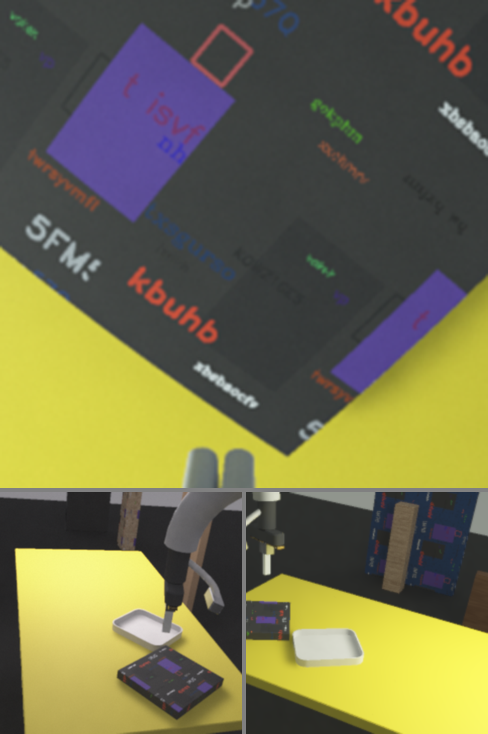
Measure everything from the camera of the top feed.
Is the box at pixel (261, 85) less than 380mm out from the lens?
yes
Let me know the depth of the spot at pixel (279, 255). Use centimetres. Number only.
22.5
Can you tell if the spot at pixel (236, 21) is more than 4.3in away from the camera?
yes
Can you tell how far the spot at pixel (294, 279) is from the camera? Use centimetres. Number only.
22.8
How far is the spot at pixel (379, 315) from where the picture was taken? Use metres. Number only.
0.231
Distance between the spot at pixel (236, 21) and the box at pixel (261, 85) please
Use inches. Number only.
0.8
